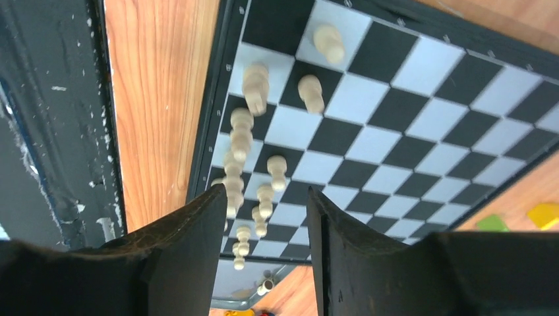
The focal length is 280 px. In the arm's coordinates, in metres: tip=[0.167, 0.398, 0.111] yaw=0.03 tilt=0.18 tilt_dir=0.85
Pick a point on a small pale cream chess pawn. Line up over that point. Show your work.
Small pale cream chess pawn: at (255, 76)
Where the gripper would land: (256, 114)
Error right in the picture ~ 0.000 m
Error up in the picture ~ 0.035 m
Picture right, in the arm's axes = (cos(yaw), sin(yaw)) = (cos(0.03), sin(0.03)) = (1.000, 0.030)
Picture up, in the arm's axes = (-sin(yaw), cos(yaw)) = (-0.030, 1.000)
Move = error right * picture right + error up * picture up = 0.000 * (1.000, 0.030) + 0.035 * (-0.030, 1.000) = (-0.001, 0.035) m
New position = tip + move = (0.167, 0.398) + (-0.001, 0.035) = (0.166, 0.433) m
Distance to move = sqrt((-0.001)**2 + 0.035**2) = 0.035 m
Lined up to begin with (within 0.02 m)? 0.035 >= 0.02, so no
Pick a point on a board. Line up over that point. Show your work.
Board: at (436, 128)
Where the gripper would land: (256, 114)
Error right in the picture ~ 0.142 m
Error up in the picture ~ -0.024 m
Picture right, in the arm's axes = (cos(yaw), sin(yaw)) = (cos(0.03), sin(0.03)) = (1.000, 0.030)
Picture up, in the arm's axes = (-sin(yaw), cos(yaw)) = (-0.030, 1.000)
Move = error right * picture right + error up * picture up = 0.142 * (1.000, 0.030) + (-0.024) * (-0.030, 1.000) = (0.143, -0.020) m
New position = tip + move = (0.167, 0.398) + (0.143, -0.020) = (0.310, 0.378) m
Distance to move = sqrt(0.143**2 + (-0.020)**2) = 0.144 m
Lined up to begin with (within 0.02 m)? 0.144 >= 0.02, so no
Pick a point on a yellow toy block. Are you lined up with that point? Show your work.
Yellow toy block: at (544, 213)
Where the gripper would land: (256, 114)
Error right in the picture ~ 0.351 m
Error up in the picture ~ -0.182 m
Picture right, in the arm's axes = (cos(yaw), sin(yaw)) = (cos(0.03), sin(0.03)) = (1.000, 0.030)
Picture up, in the arm's axes = (-sin(yaw), cos(yaw)) = (-0.030, 1.000)
Move = error right * picture right + error up * picture up = 0.351 * (1.000, 0.030) + (-0.182) * (-0.030, 1.000) = (0.356, -0.171) m
New position = tip + move = (0.167, 0.398) + (0.356, -0.171) = (0.523, 0.227) m
Distance to move = sqrt(0.356**2 + (-0.171)**2) = 0.395 m
Lined up (within 0.02 m)? 0.395 >= 0.02, so no
